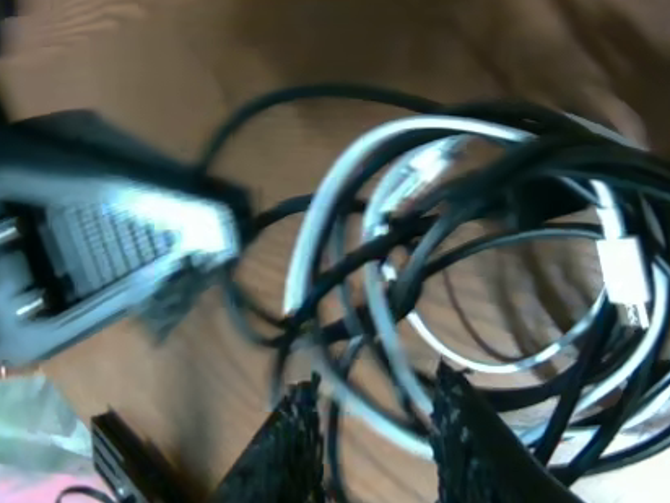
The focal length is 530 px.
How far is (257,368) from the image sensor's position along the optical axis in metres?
0.34

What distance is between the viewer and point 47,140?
15.1cm

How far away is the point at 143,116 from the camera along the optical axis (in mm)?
423

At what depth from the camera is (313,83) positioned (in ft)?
0.86

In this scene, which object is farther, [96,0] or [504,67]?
[96,0]

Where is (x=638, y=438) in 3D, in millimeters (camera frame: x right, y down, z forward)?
(96, 59, 164)

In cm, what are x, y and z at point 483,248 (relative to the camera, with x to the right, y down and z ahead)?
(5.2, -0.1, 18.2)

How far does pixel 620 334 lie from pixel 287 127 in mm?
192

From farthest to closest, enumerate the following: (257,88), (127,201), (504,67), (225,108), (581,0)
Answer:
(225,108), (257,88), (504,67), (581,0), (127,201)

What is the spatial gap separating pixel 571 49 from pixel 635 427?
0.12 meters

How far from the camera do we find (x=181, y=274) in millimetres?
136

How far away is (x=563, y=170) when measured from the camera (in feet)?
0.44

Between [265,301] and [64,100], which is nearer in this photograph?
[265,301]

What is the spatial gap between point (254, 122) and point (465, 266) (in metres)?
0.16

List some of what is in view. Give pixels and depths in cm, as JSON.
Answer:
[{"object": "coil", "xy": [526, 253], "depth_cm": 18.5}]

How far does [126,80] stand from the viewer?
1.454 feet

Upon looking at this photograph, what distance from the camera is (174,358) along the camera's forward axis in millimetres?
437

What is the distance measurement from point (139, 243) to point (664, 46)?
0.16m
